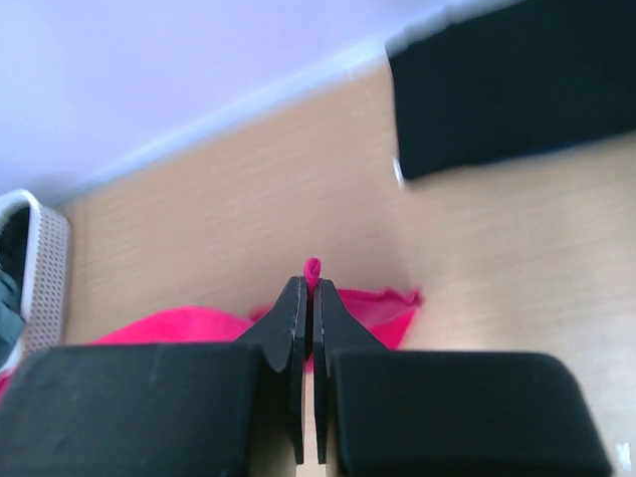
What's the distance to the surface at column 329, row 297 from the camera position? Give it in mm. Close to 116 mm.
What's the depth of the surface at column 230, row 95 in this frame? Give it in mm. It's about 658 mm away.
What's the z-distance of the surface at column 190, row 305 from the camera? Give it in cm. Looks like 61.3 cm.
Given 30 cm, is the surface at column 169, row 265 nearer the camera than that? no
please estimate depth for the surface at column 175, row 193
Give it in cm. Estimated at 68.2 cm.
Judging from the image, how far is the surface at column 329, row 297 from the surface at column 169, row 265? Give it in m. ~0.589 m
